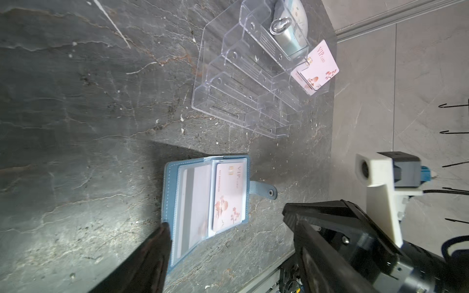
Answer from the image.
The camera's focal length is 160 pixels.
To bring the pink card @ <321, 70> horizontally closer to the pale credit card @ <230, 171>, is moving it rightward in the image the wrong way?
yes

If the pink card @ <321, 70> and the pale credit card @ <230, 171> traded places, would the pale credit card @ <230, 171> end up to the right or left of the pink card @ <321, 70>?
right

If a level laser beam moves downward across the image from its top, which of the pink card @ <321, 70> or the pale credit card @ <230, 171> does it cross first?
the pink card

If you rotated this photo by 180 degrees, would the pink card @ <321, 70> be the higher of the two, compared with the pale credit card @ <230, 171>?
no

